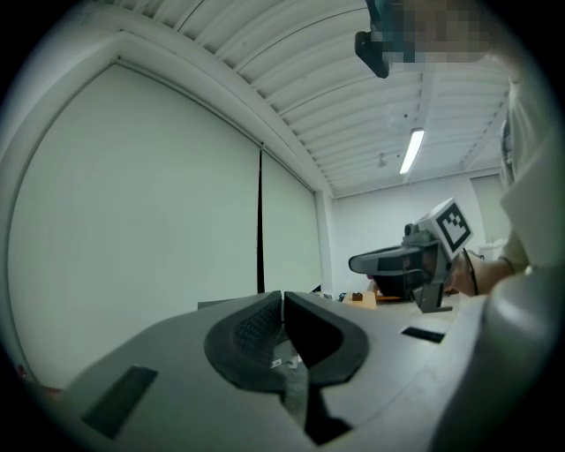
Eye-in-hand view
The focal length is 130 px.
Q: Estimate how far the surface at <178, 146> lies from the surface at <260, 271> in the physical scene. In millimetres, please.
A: 1235mm
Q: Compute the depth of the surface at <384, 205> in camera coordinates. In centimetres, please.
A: 300.1cm
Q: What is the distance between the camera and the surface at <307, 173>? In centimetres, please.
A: 227.8cm
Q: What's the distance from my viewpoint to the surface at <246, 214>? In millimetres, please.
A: 1211mm
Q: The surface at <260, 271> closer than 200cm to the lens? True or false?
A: true
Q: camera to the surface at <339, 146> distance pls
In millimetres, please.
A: 1973mm
